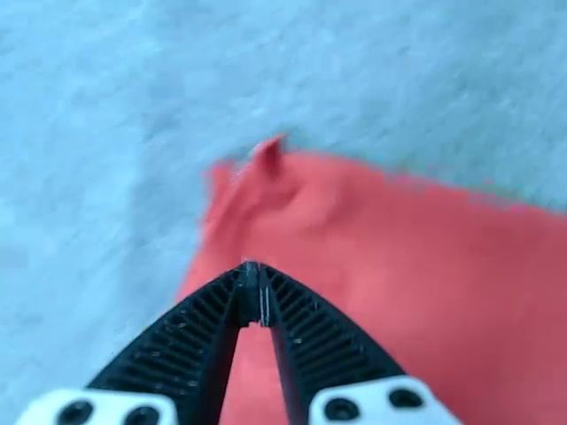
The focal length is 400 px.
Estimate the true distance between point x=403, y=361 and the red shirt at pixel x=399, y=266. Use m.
Roughly 0.045 m

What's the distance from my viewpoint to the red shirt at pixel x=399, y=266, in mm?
Roughly 188 mm

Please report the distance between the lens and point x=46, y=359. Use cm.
Roughly 19.2 cm

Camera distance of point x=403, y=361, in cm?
Roughly 19.0 cm

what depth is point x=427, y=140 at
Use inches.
Roughly 7.5 in

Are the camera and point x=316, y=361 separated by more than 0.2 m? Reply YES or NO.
NO

